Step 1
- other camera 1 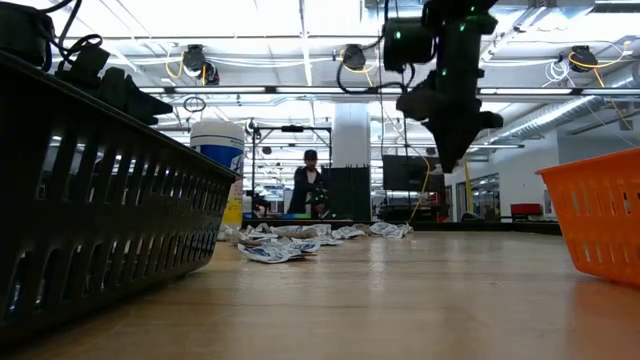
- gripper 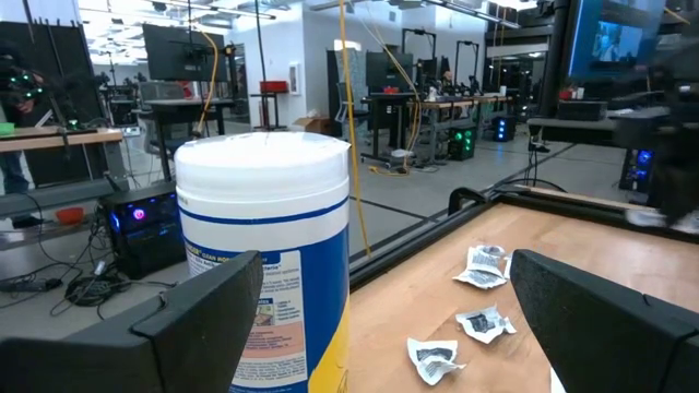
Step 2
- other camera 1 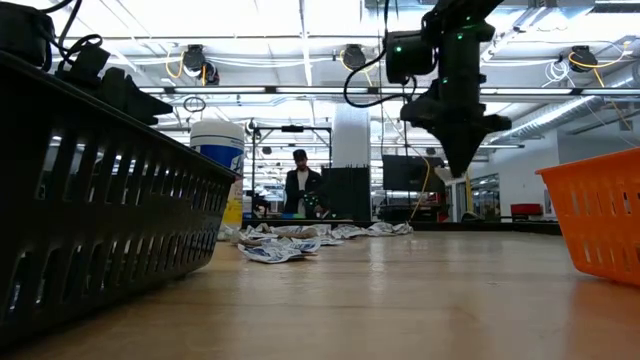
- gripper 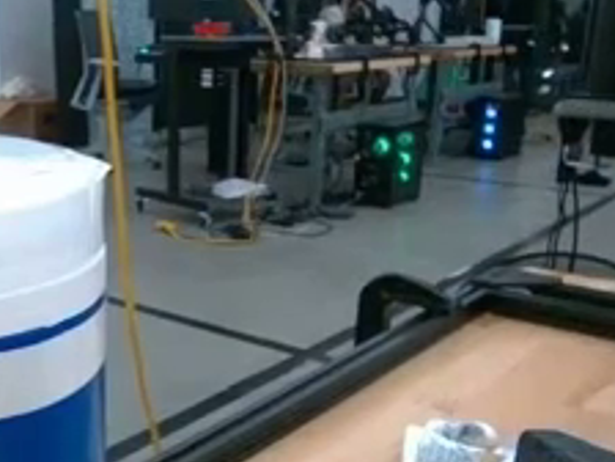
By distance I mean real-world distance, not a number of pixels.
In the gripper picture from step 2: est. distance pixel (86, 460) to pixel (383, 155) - 5019 mm
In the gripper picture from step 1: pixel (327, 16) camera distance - 5843 mm
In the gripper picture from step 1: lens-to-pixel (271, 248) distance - 186 mm
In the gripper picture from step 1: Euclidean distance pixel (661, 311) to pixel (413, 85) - 4572 mm
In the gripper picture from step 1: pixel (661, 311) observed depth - 66 mm
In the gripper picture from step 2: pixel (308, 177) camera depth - 4910 mm
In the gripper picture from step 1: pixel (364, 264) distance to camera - 468 mm
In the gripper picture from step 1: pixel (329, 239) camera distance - 201 mm
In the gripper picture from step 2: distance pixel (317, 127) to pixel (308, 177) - 262 mm
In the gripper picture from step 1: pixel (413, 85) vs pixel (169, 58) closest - pixel (169, 58)
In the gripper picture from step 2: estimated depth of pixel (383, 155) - 5184 mm
